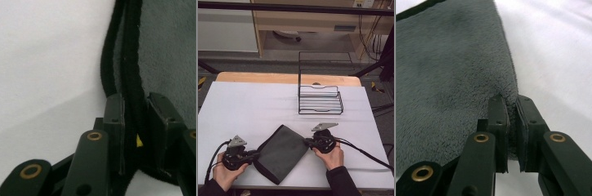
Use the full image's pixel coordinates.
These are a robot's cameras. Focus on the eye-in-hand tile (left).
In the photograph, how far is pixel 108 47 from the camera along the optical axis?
143 mm

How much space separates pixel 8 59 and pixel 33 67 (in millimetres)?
19

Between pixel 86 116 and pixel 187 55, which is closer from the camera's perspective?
pixel 86 116

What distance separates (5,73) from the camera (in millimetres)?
134

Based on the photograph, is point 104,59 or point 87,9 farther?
point 87,9

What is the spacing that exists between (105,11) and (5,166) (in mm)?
157

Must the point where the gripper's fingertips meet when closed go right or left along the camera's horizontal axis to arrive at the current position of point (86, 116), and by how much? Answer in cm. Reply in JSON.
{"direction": "left", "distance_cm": 3.0}

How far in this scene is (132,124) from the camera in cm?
9.5

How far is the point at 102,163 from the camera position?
5.5 centimetres

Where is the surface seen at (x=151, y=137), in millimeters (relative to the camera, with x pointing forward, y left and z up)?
(88, -27, -20)

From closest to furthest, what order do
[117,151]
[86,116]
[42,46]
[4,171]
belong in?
1. [117,151]
2. [4,171]
3. [86,116]
4. [42,46]

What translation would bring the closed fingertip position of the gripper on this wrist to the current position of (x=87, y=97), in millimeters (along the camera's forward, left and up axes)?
(23, 30, 8)

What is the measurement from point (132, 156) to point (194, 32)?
14.1 centimetres

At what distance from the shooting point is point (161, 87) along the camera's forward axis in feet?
0.408

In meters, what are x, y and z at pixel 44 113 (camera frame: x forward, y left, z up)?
(0.125, 0.036, -0.011)

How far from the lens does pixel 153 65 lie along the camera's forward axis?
13.3 centimetres

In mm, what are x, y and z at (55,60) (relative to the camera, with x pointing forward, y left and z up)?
(145, 33, 29)

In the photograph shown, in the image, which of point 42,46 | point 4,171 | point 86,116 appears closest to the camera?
point 4,171

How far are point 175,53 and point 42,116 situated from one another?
11.8 cm

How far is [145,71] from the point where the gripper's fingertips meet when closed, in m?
0.034

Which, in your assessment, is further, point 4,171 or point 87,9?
point 87,9

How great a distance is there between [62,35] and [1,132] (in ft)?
0.296

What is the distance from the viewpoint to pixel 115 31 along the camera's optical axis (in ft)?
0.506

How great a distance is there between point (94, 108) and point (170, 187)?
70 mm

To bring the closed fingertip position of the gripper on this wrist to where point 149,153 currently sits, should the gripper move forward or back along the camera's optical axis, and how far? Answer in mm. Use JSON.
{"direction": "back", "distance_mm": 22}

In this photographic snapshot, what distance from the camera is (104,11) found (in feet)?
0.582

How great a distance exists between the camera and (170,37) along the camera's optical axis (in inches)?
6.11
